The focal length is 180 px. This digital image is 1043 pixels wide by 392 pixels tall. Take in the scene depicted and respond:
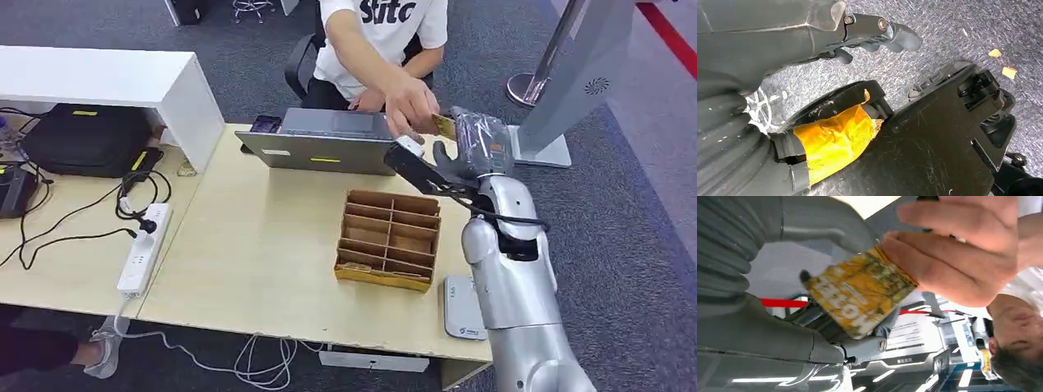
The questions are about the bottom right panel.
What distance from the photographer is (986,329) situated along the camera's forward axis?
141.6 centimetres

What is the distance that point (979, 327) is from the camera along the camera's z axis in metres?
1.43

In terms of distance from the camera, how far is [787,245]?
1794 millimetres
